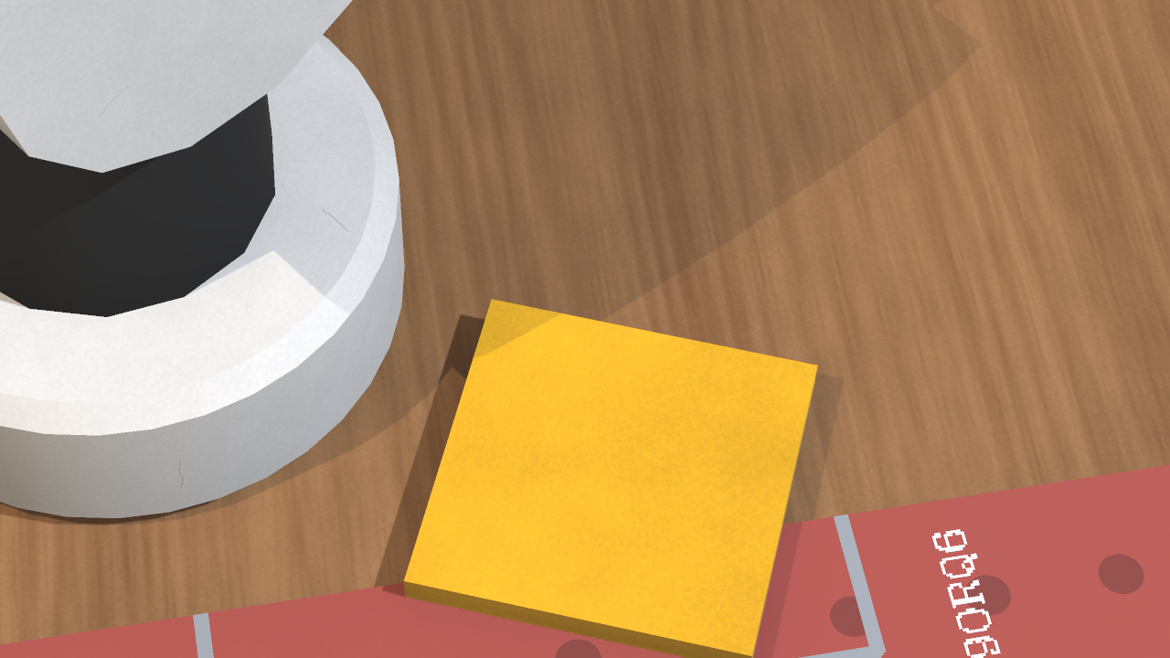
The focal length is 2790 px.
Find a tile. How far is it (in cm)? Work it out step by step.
Position in the image: (614, 483)
Edge pixels: (446, 445), (784, 518)
Span in pixels = √((784 - 446)² + (518 - 445)²) = 346 px
Real span ≈ 6.1 cm
Depth = focal length · real span / span in pixels = 2790 · 6.1 / 346 = 49.2 cm
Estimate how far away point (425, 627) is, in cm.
47.8
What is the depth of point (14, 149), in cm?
43.8
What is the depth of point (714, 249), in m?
0.53
